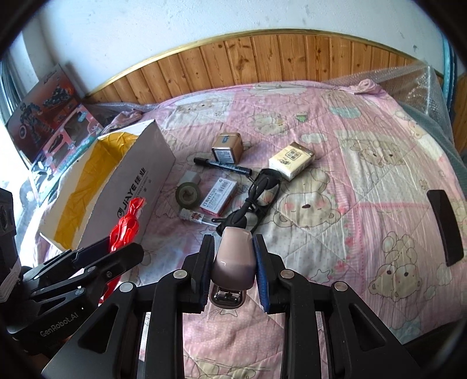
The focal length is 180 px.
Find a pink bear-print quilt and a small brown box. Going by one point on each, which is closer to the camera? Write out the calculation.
Pink bear-print quilt: pixel (355, 220), depth ≈ 23.7 cm
Small brown box: pixel (227, 147), depth ≈ 33.4 cm
Comparison: 23.7 < 33.4
Closer: pink bear-print quilt
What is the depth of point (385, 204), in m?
0.235
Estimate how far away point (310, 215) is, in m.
0.264
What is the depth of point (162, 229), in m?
0.307
